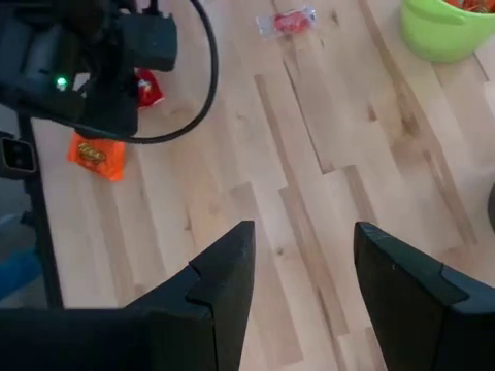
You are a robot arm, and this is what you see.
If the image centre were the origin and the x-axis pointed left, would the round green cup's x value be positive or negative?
Negative.
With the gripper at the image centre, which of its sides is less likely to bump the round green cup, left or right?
Left.
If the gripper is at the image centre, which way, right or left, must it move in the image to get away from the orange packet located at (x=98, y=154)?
Right.
